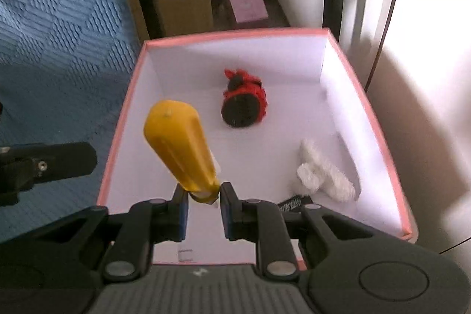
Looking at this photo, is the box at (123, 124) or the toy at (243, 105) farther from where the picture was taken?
toy
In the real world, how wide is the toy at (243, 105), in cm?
6.8
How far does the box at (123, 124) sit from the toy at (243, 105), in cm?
17.9
